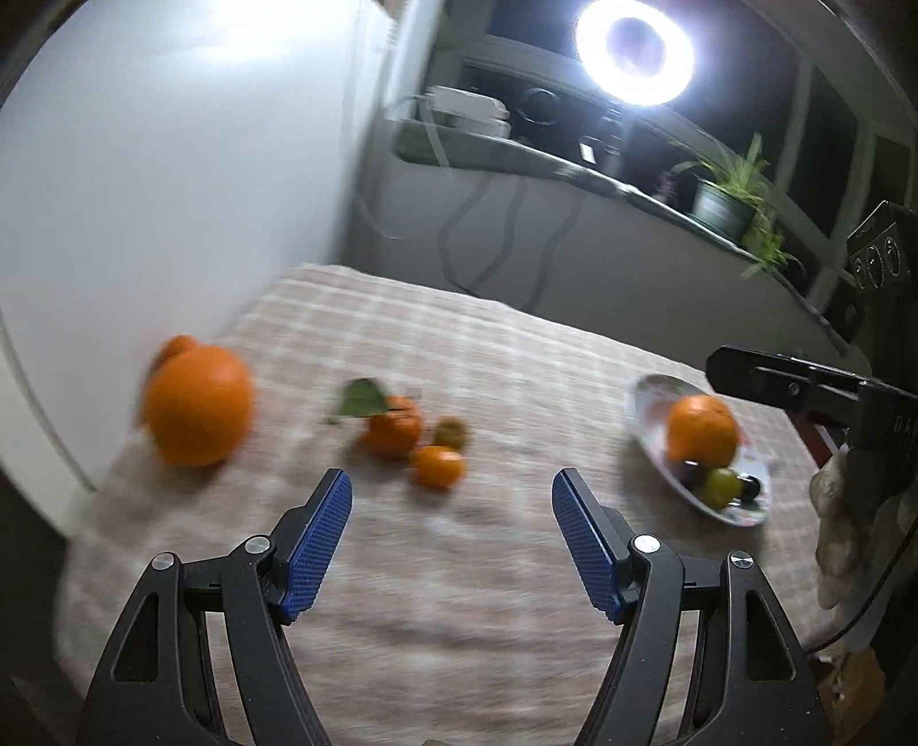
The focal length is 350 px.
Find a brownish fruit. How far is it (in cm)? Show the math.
Position in the image: (451, 432)
Opposite edges: (433, 428), (469, 437)
Size in the image = √((469 - 433)² + (437 - 428)²) = 37 px
Real size ≈ 2.4 cm
Depth = focal length · real size / size in the image = 350 · 2.4 / 37 = 22.7 cm
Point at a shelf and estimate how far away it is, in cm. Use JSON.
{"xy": [574, 167], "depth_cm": 52.3}
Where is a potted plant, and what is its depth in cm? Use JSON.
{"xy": [726, 194], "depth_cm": 52.9}
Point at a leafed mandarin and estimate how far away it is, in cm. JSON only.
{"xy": [393, 428], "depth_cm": 19.8}
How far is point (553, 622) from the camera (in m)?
0.146
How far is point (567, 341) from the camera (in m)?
0.384
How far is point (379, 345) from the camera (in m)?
0.296
